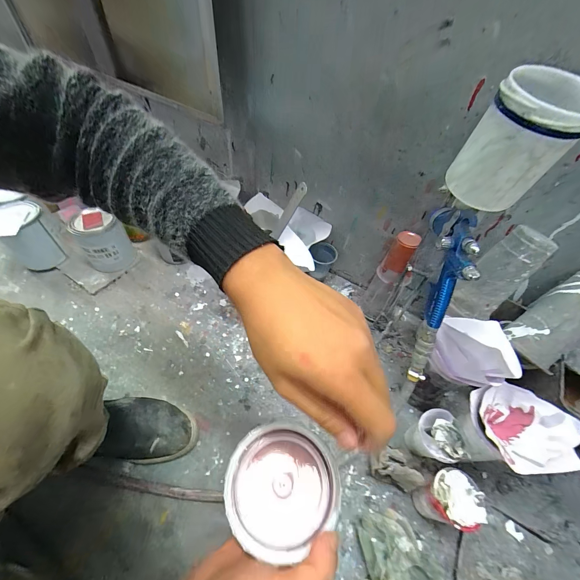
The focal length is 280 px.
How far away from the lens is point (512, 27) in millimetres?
329

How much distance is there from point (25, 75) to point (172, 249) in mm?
149

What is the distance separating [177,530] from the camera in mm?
435

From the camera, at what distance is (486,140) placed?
0.292 m

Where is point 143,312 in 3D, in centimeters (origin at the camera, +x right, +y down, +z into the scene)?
(-34.5, 5.3, 65.3)

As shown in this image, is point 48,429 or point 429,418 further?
point 429,418

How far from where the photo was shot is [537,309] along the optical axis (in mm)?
456

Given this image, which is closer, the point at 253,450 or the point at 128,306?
the point at 253,450

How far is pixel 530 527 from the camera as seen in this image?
45.8 centimetres

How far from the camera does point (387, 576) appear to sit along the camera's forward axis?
37.6cm

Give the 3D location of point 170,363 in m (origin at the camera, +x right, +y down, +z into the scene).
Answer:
(-0.256, 0.157, 0.593)

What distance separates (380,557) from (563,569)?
312 mm

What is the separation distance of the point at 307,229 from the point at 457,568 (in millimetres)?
675

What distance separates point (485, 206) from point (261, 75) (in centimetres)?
64.0

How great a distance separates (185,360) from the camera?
600 millimetres

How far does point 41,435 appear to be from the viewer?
16.8cm

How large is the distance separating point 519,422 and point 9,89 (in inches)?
26.97

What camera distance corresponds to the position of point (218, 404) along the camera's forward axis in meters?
0.550

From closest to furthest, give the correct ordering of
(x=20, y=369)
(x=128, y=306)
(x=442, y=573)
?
(x=20, y=369), (x=442, y=573), (x=128, y=306)

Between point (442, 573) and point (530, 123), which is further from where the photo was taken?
point (442, 573)

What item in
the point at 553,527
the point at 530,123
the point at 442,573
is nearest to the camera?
the point at 530,123

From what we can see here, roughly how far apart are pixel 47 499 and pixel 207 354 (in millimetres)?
324

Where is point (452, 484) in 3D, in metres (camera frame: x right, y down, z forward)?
(0.243, 0.290, 0.414)
